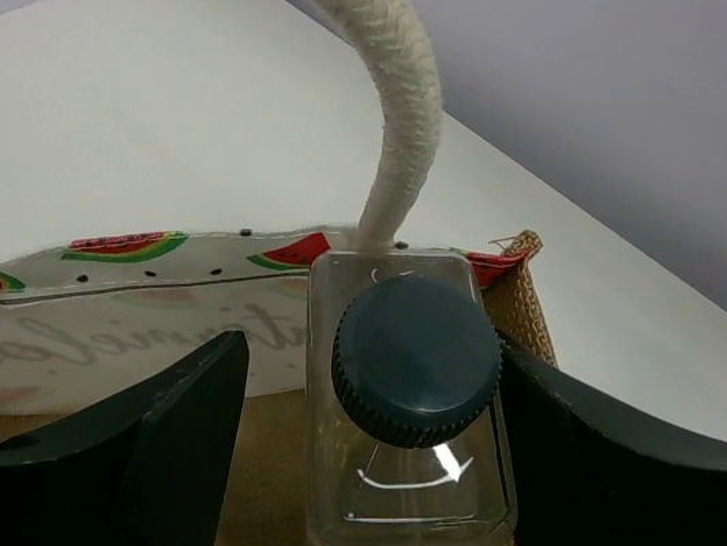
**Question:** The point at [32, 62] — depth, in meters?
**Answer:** Roughly 0.387 meters

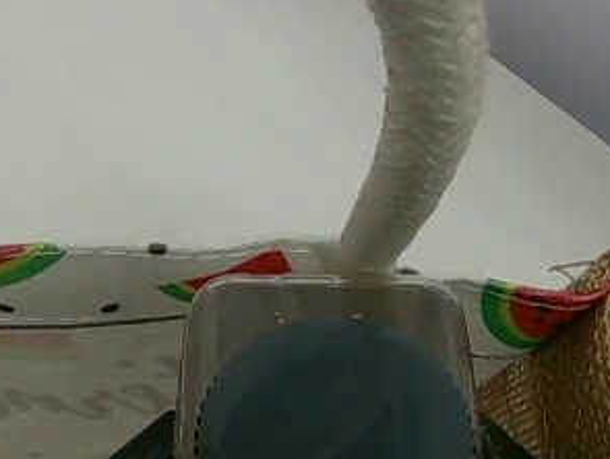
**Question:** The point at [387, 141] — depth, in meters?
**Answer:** Roughly 0.097 meters

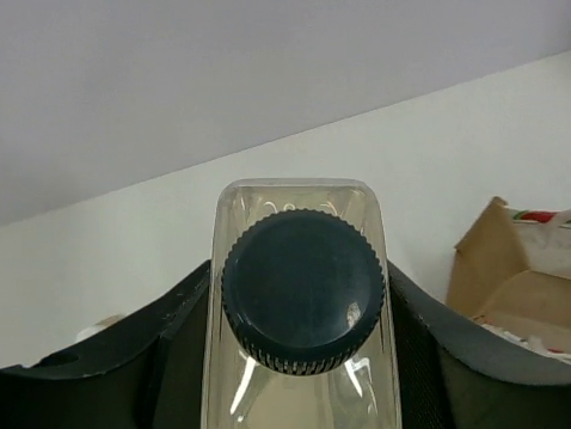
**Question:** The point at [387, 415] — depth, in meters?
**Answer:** Roughly 0.105 meters

